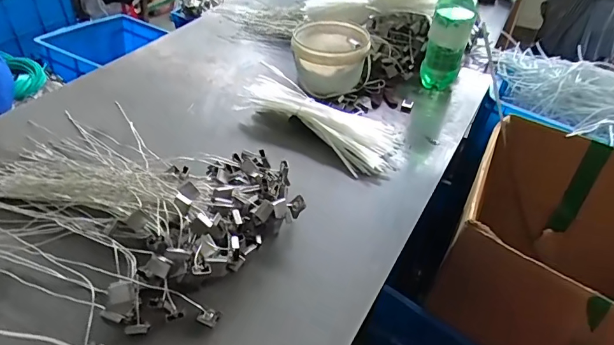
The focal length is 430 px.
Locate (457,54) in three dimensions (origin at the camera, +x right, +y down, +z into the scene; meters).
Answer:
(0.444, -0.348, 1.276)

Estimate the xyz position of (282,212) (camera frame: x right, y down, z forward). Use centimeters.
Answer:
(-4.3, 7.0, 76.2)

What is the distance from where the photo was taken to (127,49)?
210.9 centimetres

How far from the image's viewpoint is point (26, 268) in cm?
72.7

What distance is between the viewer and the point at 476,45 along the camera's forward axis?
5.018 feet

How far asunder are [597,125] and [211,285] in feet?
3.689

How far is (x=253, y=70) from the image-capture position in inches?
53.29

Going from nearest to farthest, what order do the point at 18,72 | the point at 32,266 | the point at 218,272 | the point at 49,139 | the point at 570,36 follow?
the point at 218,272 → the point at 32,266 → the point at 49,139 → the point at 18,72 → the point at 570,36

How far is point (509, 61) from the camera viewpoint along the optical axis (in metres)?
1.491

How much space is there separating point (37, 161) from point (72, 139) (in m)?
0.100

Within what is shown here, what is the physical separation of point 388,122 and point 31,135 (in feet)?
2.951

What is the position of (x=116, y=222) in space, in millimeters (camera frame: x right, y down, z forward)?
(-348, 91, 791)

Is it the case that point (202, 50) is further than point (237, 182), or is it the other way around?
point (202, 50)

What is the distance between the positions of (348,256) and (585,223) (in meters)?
0.813

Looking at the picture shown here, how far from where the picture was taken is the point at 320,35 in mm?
1309

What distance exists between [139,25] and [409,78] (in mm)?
1396

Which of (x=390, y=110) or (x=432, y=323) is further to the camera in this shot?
(x=390, y=110)

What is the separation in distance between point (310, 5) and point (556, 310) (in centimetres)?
124.8

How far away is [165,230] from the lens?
2.314 ft

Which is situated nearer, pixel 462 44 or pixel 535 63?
pixel 462 44

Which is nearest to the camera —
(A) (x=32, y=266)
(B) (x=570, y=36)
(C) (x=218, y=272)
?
(C) (x=218, y=272)

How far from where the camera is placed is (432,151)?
1.052m

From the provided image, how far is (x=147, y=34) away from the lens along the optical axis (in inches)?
80.76
